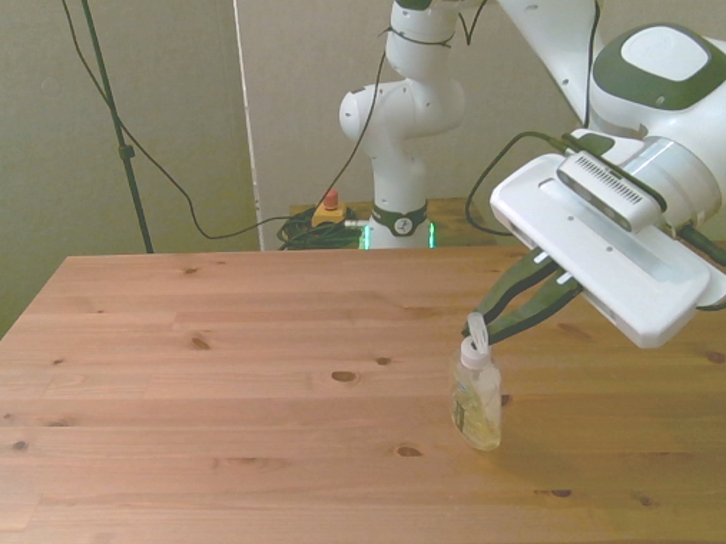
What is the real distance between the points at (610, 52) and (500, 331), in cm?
27.0
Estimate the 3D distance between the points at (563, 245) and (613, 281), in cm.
5.3
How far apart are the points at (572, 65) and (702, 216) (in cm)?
28.0
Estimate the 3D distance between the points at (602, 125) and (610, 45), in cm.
7.0
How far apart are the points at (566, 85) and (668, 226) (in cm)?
27.4
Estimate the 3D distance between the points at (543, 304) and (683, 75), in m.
0.217
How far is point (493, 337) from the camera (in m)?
0.501
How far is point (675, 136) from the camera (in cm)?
45.7
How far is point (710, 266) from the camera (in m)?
0.423
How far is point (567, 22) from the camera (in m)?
0.634
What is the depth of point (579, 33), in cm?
64.0
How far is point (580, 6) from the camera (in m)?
0.625
